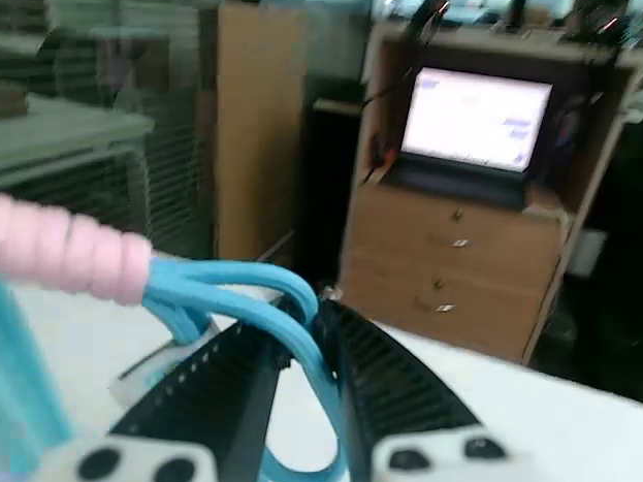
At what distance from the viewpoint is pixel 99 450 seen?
7.4cm

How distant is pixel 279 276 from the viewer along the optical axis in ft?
0.41

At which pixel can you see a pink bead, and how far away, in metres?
[65, 252], 0.096 metres

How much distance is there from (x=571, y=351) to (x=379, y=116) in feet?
3.19

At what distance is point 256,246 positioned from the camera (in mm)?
1225

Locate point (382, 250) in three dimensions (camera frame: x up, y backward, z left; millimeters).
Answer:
(-21, -1033, -136)

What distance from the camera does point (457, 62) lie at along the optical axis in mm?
1155

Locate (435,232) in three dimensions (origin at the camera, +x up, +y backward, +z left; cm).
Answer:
(1.8, -98.1, -24.1)

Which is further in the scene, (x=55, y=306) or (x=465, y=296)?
(x=465, y=296)

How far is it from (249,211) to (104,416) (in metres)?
0.88

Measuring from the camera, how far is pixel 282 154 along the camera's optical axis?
1.30 m

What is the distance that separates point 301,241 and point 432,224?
1.988ft

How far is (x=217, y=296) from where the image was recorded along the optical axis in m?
0.11

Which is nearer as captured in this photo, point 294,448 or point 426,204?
point 294,448

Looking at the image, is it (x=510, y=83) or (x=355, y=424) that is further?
(x=510, y=83)

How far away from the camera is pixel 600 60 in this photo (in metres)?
0.91

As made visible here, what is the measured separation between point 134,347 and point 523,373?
0.31 m

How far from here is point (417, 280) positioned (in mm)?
1028
